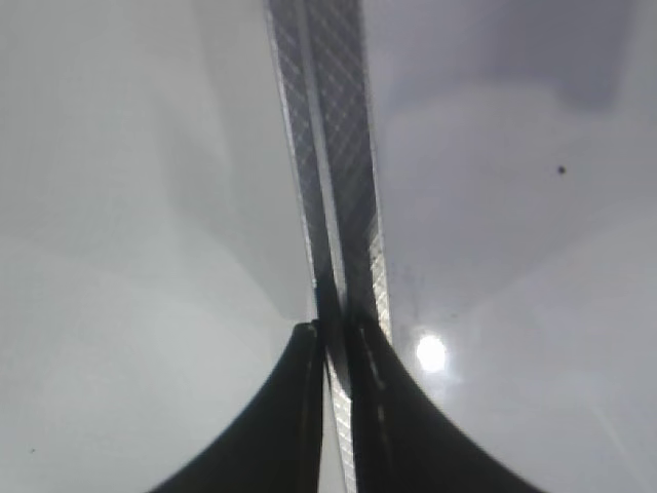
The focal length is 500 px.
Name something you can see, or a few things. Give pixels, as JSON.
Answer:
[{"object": "grey frame strip", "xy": [333, 155]}]

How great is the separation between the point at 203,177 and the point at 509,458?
0.152 meters

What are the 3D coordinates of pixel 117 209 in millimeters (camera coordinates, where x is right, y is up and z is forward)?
(-58, 6, 139)

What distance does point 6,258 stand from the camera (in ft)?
0.479

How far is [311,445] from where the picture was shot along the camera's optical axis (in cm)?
7.2

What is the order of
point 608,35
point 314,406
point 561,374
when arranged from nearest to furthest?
point 314,406, point 608,35, point 561,374

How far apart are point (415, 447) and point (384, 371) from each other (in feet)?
0.076

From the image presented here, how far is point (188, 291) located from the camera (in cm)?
15.1

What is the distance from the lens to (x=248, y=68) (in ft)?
0.406

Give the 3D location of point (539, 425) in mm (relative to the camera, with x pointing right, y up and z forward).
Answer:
(75, -70, 182)

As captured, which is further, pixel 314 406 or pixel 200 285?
pixel 200 285

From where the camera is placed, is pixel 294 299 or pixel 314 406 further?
pixel 294 299

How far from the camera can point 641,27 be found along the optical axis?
121mm

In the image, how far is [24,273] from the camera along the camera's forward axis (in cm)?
14.8

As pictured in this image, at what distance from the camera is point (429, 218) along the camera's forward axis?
144 mm

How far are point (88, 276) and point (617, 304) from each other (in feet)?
0.524

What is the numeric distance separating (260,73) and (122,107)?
36 mm

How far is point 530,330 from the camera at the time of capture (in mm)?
162
